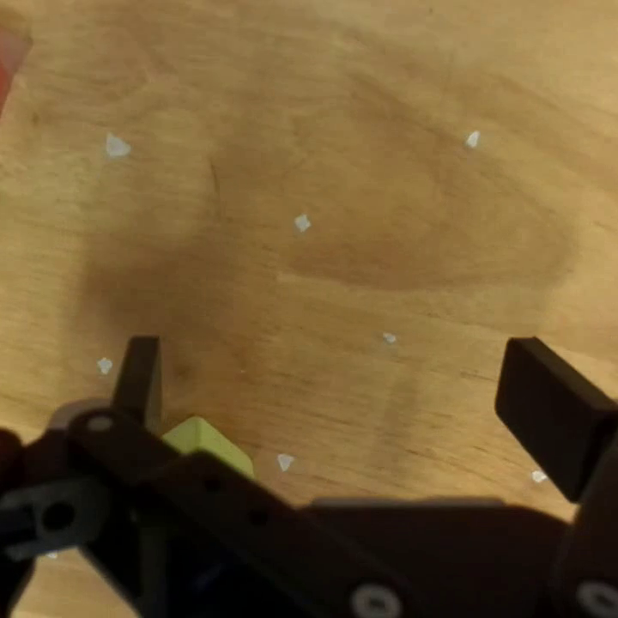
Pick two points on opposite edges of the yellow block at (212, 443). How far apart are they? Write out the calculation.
True size ≈ 2.9 cm
Opposite edges: (172, 429), (248, 456)
Size in the image = √((248 − 172)² + (456 − 429)²) = 81 px
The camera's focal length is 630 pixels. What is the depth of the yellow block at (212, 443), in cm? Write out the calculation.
Depth = focal length × true size ÷ size in the image = 630 × 2.9 ÷ 81 = 22.6 cm
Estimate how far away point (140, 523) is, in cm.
9.6
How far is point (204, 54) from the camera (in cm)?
19.2
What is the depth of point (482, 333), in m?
0.219
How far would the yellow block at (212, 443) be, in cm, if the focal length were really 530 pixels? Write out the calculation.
Depth = focal length × true size ÷ size in the image = 530 × 2.9 ÷ 81 = 19.0 cm
